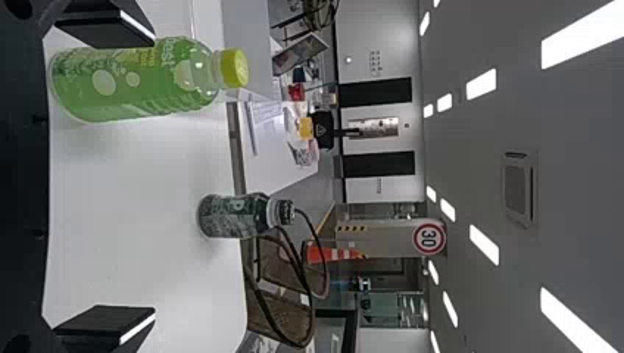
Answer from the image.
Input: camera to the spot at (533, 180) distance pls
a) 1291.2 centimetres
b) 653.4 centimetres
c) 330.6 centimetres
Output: c) 330.6 centimetres
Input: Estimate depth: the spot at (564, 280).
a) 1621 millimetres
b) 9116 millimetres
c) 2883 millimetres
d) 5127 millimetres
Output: c) 2883 millimetres
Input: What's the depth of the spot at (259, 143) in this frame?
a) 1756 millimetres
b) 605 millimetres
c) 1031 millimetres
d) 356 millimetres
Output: c) 1031 millimetres
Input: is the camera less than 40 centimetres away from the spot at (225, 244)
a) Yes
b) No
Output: b) No
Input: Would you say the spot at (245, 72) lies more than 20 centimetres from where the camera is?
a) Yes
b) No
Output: a) Yes
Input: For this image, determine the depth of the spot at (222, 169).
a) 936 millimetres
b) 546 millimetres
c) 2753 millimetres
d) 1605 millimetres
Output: b) 546 millimetres
